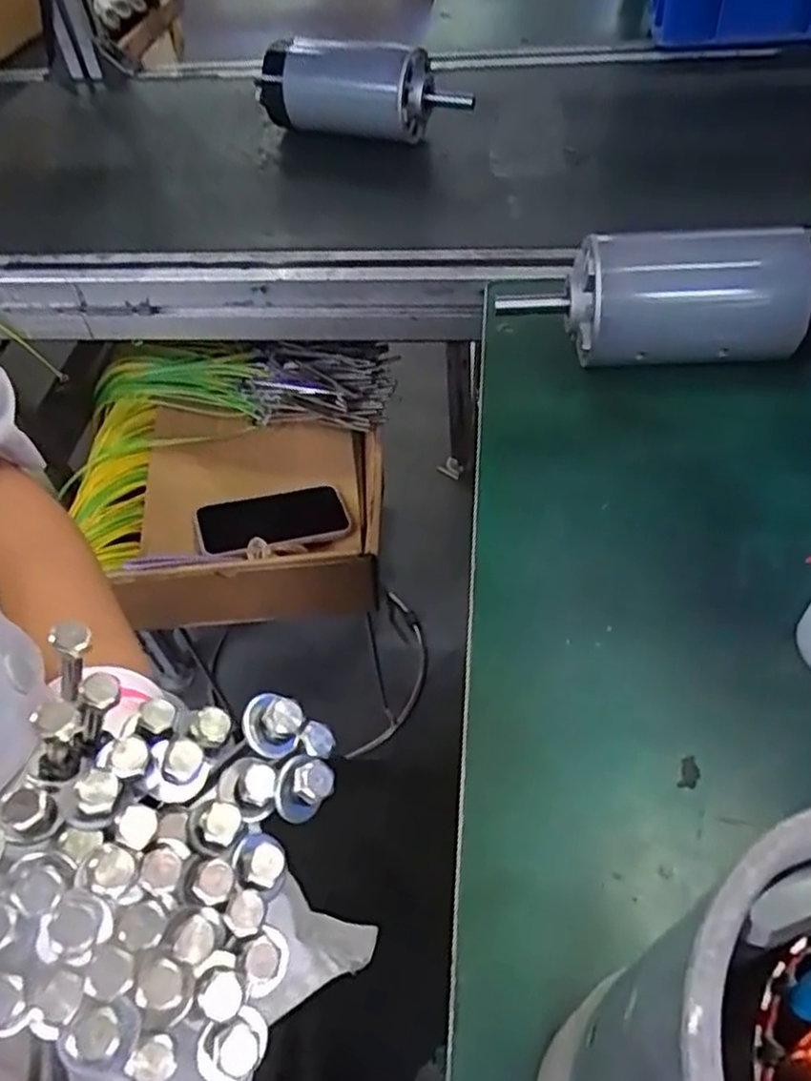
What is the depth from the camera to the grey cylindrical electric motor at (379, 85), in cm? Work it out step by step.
Edges: (259, 76), (475, 103)
Actual size across the view ≈ 23.2 cm
Size in the image = sqrt((475 - 259)^2 + (103 - 76)^2) = 218 px
Focal length ≈ 730 px
Depth = focal length * actual size / size in the image = 730 * 23.2 / 218 = 77.7 cm
